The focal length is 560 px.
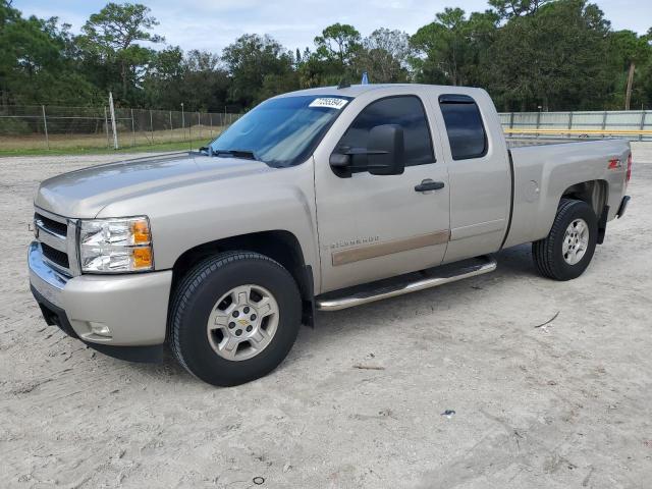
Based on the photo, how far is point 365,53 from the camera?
71250 mm

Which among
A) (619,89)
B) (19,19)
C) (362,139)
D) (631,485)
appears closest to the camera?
(631,485)

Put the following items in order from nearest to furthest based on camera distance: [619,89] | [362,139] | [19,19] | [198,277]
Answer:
[198,277] < [362,139] < [19,19] < [619,89]

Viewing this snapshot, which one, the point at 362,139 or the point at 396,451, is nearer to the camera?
the point at 396,451

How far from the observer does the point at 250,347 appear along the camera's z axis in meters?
3.55

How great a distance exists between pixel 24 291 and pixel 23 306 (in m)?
0.42

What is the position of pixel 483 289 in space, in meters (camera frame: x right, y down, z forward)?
(1.50, 0.43, 5.37)

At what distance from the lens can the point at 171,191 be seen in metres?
3.20

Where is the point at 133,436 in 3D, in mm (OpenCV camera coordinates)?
(-1022, 1022, 3000)

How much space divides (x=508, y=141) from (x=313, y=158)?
9.60 feet

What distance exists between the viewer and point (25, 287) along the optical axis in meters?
5.37

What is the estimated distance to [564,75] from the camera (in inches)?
1966

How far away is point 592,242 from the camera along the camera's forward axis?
572 centimetres

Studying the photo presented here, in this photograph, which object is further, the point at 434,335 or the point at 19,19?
the point at 19,19

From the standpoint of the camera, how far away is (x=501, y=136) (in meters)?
4.80

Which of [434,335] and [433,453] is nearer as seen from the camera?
[433,453]

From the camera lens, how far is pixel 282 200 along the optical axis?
3523 millimetres

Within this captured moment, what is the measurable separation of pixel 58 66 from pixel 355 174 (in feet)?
183

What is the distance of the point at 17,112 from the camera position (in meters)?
32.4

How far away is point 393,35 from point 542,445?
77.7m

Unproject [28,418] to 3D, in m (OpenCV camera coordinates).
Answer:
(-1.67, 0.97, 3.16)

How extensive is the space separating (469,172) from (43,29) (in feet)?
209

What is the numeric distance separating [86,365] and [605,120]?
123ft
